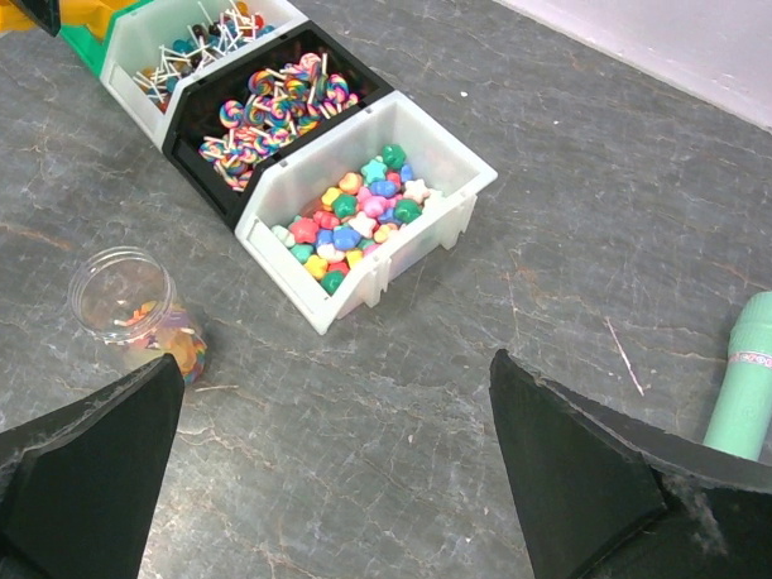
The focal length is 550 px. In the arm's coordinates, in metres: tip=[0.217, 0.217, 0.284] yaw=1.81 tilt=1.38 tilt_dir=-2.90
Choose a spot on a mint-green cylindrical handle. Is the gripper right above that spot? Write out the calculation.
Mint-green cylindrical handle: at (768, 331)
Where the gripper would land: (344, 508)
Gap right in the picture ≈ 0.318 m
Gap up in the picture ≈ 0.117 m
Picture right, in the arm's axes = (cos(yaw), sin(yaw)) = (cos(1.81), sin(1.81)) = (-0.237, 0.972)
Picture up, in the arm's axes = (-sin(yaw), cos(yaw)) = (-0.972, -0.237)
Move = gap right × picture right + gap up × picture up = 0.318 × (-0.237, 0.972) + 0.117 × (-0.972, -0.237) = (-0.189, 0.281) m
New position = tip + move = (0.217, 0.217) + (-0.189, 0.281) = (0.028, 0.498) m
Length of the move = √((-0.189)² + 0.281²) = 0.339 m
Lined up (within 0.02 m)? 0.339 ≥ 0.02, so no
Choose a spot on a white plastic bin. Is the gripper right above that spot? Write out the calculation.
White plastic bin: at (392, 123)
Where the gripper would land: (344, 508)
Gap right in the picture ≈ 0.043 m
Gap up in the picture ≈ 0.309 m
Picture right, in the arm's axes = (cos(yaw), sin(yaw)) = (cos(1.81), sin(1.81)) = (-0.237, 0.972)
Picture up, in the arm's axes = (-sin(yaw), cos(yaw)) = (-0.972, -0.237)
Move = gap right × picture right + gap up × picture up = 0.043 × (-0.237, 0.972) + 0.309 × (-0.972, -0.237) = (-0.311, -0.031) m
New position = tip + move = (0.217, 0.217) + (-0.311, -0.031) = (-0.094, 0.186) m
Length of the move = √((-0.311)² + (-0.031)²) = 0.313 m
Lined up (within 0.02 m)? 0.313 ≥ 0.02, so no
